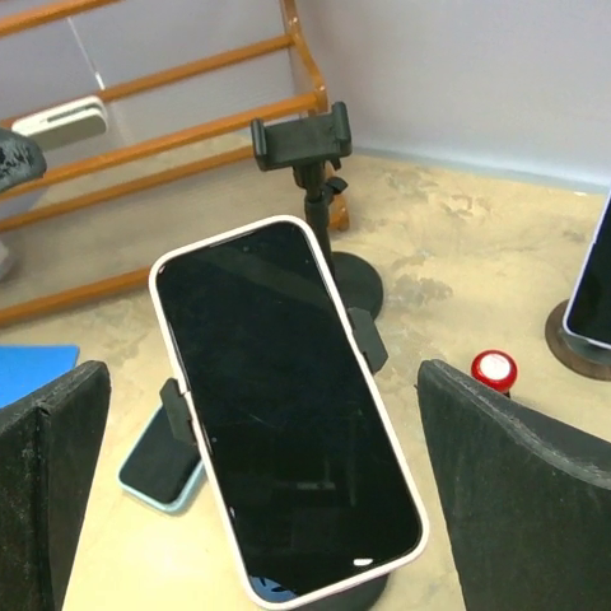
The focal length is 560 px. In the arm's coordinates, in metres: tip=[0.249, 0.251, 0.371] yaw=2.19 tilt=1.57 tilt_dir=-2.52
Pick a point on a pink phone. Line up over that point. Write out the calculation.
Pink phone: pixel (285, 407)
Going straight down, the gripper lands at: (309, 487)
Gap right in the picture ≈ -0.007 m
Gap up in the picture ≈ 0.028 m
Picture right, in the arm's axes = (cos(yaw), sin(yaw)) = (cos(2.19), sin(2.19)) = (-0.580, 0.814)
Picture up, in the arm's axes = (-sin(yaw), cos(yaw)) = (-0.814, -0.580)
Move = gap right × picture right + gap up × picture up = -0.007 × (-0.580, 0.814) + 0.028 × (-0.814, -0.580) = (-0.019, -0.022) m
Target = tip + move = (0.249, 0.251) + (-0.019, -0.022) = (0.230, 0.229) m
Distance to move = √((-0.019)² + (-0.022)²) = 0.029 m
Already lined up (within 0.02 m)? 0.029 ≥ 0.02, so no
